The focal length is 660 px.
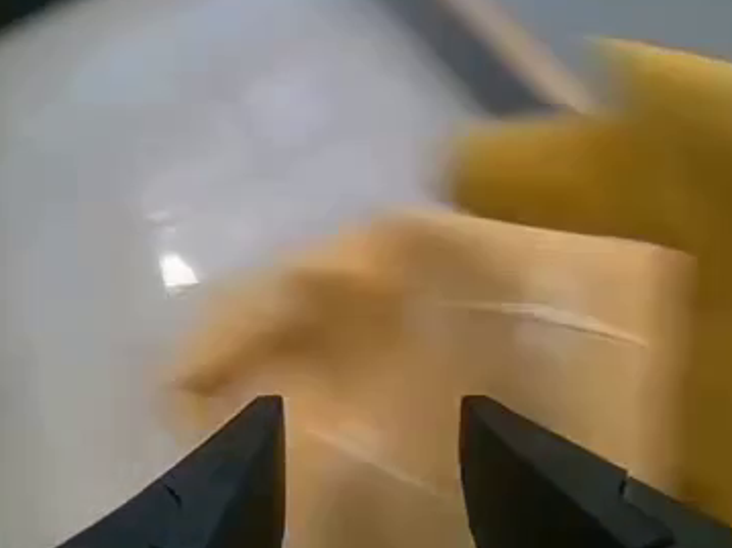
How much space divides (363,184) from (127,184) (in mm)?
131

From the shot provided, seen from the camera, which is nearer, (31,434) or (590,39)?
(31,434)

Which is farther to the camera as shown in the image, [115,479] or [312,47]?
[312,47]

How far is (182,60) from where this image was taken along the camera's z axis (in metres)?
0.402

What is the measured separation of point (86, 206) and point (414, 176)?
17.6 cm

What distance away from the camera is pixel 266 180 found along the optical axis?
33.5 cm

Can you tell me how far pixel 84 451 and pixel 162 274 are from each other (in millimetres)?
90

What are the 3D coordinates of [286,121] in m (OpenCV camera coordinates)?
(-0.043, -0.082, 0.356)

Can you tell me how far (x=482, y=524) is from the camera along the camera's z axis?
94mm

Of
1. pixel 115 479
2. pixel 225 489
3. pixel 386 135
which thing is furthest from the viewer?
pixel 386 135

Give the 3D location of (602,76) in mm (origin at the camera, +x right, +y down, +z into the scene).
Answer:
(114, -95, 334)

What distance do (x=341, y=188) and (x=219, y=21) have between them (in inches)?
6.71

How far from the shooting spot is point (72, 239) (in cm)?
33.7

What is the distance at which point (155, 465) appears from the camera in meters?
0.259

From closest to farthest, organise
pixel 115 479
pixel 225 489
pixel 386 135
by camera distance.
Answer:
pixel 225 489 < pixel 115 479 < pixel 386 135

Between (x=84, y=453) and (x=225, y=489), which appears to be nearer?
(x=225, y=489)

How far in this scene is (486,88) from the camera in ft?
1.123

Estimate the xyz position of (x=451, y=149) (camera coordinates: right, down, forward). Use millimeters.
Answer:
(40, -59, 324)

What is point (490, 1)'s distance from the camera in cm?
37.8

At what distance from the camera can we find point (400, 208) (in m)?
0.309

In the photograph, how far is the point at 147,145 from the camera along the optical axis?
0.366 metres

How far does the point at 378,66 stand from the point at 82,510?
0.266 meters

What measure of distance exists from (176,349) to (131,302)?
39 mm
